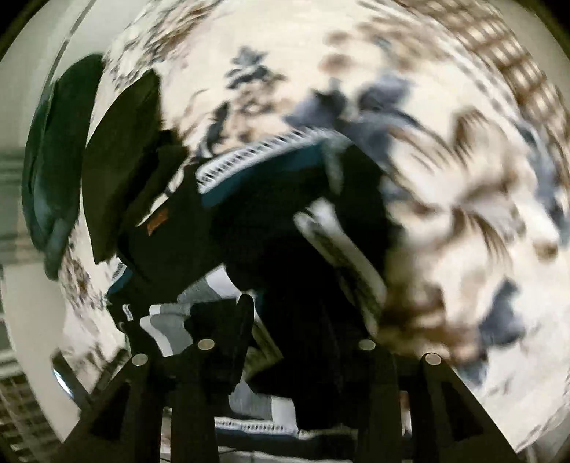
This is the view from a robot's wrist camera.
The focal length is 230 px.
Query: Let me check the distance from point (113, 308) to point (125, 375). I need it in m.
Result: Just about 0.328 m.
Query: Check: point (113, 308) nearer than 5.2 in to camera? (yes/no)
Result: No.
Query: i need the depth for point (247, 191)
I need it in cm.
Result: It's 18.6 cm away.
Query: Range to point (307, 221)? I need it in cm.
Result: The depth is 16.9 cm.
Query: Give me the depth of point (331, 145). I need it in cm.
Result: It's roughly 16.5 cm from the lens.
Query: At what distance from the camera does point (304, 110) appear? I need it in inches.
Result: 7.3 in from the camera.
